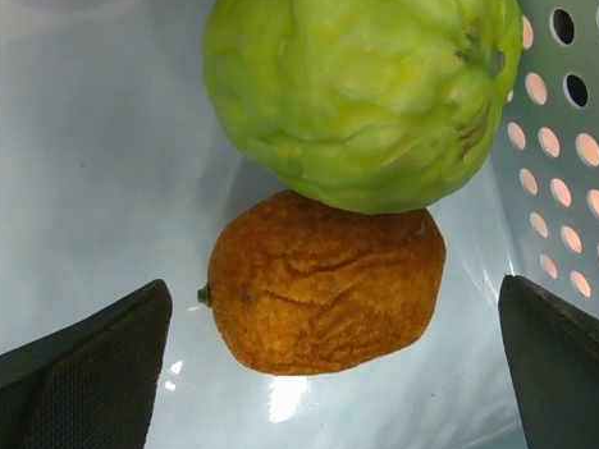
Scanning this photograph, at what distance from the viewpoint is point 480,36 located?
0.103 m

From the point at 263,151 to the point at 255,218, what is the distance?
0.099ft

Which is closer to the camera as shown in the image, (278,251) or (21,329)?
(278,251)

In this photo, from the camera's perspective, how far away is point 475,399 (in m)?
0.207

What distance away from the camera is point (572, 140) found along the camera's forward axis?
0.131m

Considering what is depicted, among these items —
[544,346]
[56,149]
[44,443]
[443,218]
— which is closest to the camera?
[44,443]

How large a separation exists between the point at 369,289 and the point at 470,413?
3.95 inches

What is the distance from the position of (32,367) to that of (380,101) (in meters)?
0.073

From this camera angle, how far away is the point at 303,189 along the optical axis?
12.3 cm

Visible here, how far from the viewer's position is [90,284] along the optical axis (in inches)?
6.82

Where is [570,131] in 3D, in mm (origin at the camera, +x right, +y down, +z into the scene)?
(66, -23, 130)

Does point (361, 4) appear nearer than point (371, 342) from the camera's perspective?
Yes

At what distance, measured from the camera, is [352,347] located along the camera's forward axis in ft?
0.482

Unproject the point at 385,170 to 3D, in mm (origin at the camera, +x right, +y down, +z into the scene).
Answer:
(17, -10, 106)

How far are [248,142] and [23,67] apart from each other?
0.076m

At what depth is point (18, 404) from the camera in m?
0.081

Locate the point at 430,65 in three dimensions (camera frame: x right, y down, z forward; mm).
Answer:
(24, -29, 98)

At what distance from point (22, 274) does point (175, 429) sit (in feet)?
0.234

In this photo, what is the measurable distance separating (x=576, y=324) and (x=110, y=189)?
12.9cm

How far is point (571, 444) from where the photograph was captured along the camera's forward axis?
0.100 metres

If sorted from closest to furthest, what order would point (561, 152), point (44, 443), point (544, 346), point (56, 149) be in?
point (44, 443) → point (544, 346) → point (561, 152) → point (56, 149)

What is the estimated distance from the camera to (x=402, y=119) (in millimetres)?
101
